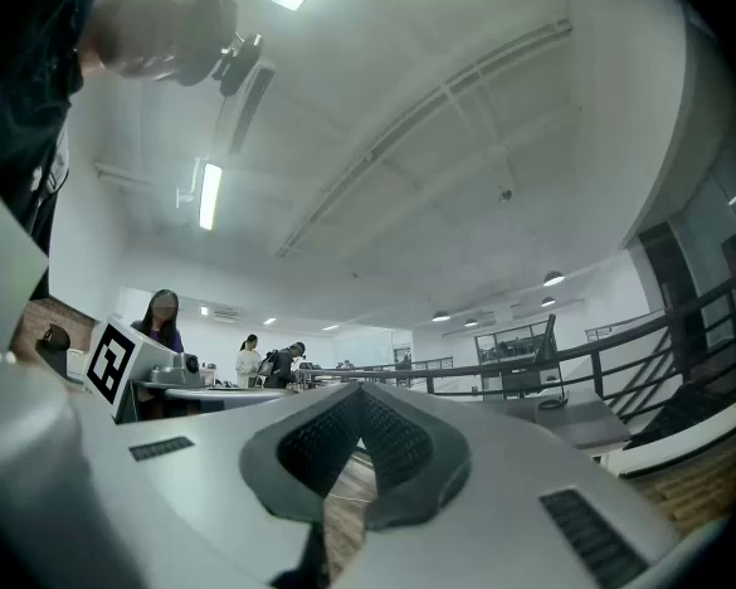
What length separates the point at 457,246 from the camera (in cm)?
438.5

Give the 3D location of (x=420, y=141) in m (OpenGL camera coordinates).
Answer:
(0.707, 2.007, -2.061)

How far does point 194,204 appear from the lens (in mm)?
2354

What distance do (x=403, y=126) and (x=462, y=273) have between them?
4.782m

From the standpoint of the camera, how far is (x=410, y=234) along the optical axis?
3.951 meters

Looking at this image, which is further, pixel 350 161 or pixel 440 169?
pixel 440 169

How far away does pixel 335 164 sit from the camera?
7.093 feet

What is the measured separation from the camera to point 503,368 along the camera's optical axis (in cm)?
131.6

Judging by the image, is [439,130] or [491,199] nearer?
[439,130]

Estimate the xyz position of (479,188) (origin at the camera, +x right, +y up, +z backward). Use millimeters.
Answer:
(1949, 1833, -2782)

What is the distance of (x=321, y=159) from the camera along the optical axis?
2130 millimetres

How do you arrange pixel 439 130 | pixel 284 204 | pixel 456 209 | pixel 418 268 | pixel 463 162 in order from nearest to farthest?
pixel 439 130
pixel 463 162
pixel 284 204
pixel 456 209
pixel 418 268

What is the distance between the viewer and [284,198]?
8.679ft

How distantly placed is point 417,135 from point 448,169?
2.631 ft

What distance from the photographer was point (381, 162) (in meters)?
2.356

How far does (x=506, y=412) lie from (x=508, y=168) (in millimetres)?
3429

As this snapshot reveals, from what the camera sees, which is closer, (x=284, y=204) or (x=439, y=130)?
(x=439, y=130)

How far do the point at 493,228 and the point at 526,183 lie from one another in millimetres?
1303

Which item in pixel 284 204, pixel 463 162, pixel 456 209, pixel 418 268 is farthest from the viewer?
pixel 418 268

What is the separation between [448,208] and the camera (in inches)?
128.03

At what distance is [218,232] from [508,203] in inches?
225.84

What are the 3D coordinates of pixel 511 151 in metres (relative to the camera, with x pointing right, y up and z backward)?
(2.035, 1.998, -1.928)

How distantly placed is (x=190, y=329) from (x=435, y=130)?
9451mm
